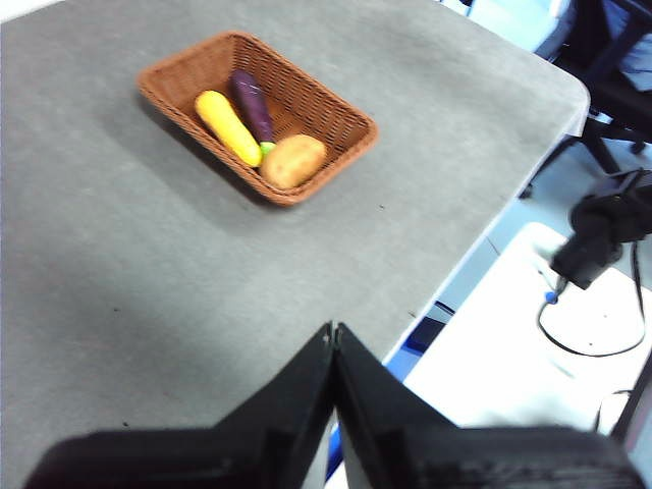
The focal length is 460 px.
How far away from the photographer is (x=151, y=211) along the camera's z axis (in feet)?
1.866

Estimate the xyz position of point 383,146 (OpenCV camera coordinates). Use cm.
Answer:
(7.4, -14.7, 68.6)

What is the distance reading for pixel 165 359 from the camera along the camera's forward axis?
474mm

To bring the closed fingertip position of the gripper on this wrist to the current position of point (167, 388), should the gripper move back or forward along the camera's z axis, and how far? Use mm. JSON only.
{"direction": "forward", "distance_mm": 326}

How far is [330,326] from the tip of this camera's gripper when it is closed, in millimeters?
4

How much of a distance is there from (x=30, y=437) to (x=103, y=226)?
0.771 feet

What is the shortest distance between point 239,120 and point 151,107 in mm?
134

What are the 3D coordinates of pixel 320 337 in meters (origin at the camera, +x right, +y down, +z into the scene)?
(-0.003, 0.024, 0.119)

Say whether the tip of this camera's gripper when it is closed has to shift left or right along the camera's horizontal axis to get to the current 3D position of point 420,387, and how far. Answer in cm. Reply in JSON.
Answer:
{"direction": "right", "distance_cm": 9.3}

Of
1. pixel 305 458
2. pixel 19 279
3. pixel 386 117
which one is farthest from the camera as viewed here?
pixel 386 117

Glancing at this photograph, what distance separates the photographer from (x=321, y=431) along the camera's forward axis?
0.341 feet

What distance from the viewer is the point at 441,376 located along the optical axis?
1.662 feet

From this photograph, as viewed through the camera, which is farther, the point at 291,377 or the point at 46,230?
the point at 46,230

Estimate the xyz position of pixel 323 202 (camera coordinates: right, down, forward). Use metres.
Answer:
(-0.014, -0.057, 0.613)

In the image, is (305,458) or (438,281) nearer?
(305,458)

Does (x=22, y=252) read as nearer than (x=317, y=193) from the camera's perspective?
Yes

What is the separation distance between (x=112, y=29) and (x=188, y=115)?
244 millimetres

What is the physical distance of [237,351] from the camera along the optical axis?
1.601 feet

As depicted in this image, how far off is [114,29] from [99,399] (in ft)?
1.944

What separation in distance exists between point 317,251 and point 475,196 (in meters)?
0.250

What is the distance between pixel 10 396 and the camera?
1.428 feet

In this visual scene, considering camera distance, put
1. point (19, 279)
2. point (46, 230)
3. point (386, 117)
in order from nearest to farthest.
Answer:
point (19, 279) < point (46, 230) < point (386, 117)

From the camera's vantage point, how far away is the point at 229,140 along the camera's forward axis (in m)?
0.591

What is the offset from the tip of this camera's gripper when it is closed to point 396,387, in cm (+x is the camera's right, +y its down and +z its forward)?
(1.3, 0.2, -4.0)

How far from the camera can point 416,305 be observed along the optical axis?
1.799 feet

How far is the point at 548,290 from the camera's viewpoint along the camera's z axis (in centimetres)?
58.4

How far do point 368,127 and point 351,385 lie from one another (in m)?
0.552
